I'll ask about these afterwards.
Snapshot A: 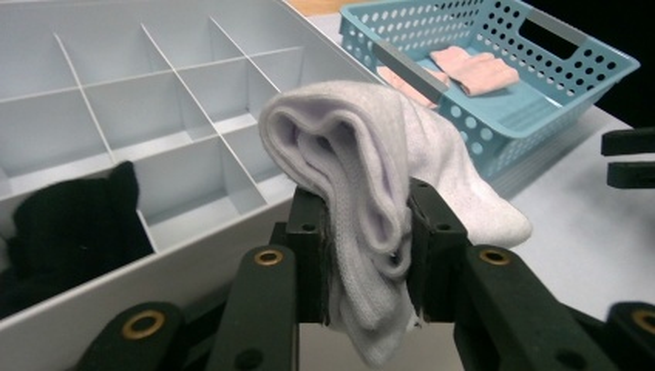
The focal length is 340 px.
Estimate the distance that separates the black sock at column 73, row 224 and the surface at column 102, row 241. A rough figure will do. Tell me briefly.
About 15 mm, straight-line.
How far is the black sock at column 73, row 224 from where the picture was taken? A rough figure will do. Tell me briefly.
Close to 155 mm.
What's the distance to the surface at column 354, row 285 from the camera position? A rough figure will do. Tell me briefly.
It's roughly 78 mm from the lens.
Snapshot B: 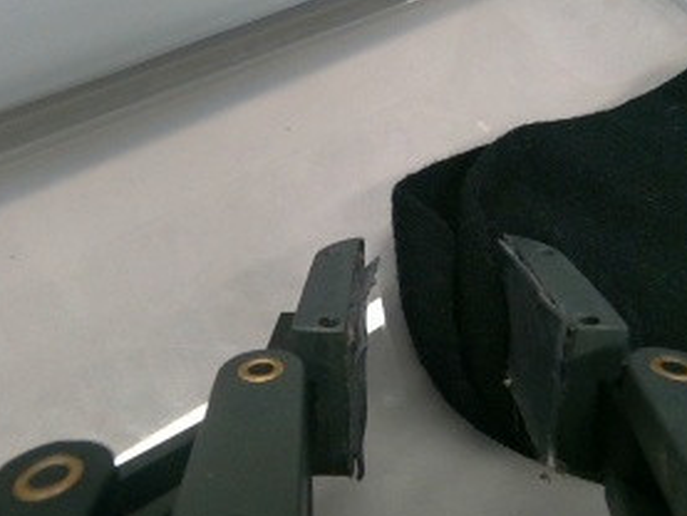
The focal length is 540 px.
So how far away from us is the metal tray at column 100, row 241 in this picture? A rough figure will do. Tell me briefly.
Estimated at 123 mm.
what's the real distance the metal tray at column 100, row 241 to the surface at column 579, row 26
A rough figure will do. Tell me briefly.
Approximately 153 mm.
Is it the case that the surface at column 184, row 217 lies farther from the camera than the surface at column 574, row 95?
no
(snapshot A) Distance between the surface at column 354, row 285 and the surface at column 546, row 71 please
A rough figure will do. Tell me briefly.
Just about 500 mm.
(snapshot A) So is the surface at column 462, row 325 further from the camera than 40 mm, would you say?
yes
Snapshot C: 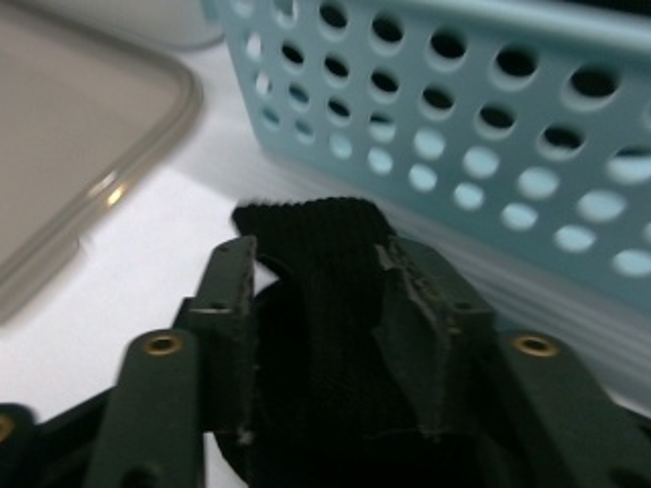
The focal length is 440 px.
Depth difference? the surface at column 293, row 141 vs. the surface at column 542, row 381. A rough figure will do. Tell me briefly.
I'd say 99 mm.
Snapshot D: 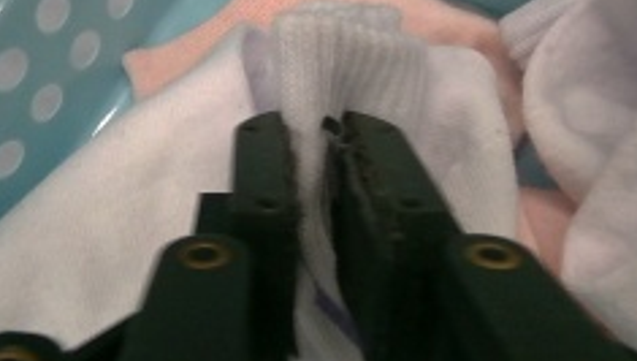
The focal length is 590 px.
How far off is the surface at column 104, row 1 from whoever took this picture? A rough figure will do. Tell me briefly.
127 mm.
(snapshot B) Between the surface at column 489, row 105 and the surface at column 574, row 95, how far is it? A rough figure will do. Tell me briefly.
Looks like 26 mm.
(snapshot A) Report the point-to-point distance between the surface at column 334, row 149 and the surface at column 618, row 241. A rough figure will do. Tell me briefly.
Roughly 349 mm in a straight line.
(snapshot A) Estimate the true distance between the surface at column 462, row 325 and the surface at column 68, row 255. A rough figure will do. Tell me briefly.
Best guess: 161 mm.
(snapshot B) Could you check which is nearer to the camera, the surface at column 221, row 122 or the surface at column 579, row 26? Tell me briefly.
the surface at column 221, row 122
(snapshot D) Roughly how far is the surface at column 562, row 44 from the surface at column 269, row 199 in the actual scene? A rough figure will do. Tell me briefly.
Roughly 71 mm.
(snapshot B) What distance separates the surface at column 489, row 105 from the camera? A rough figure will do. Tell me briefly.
Close to 147 mm.
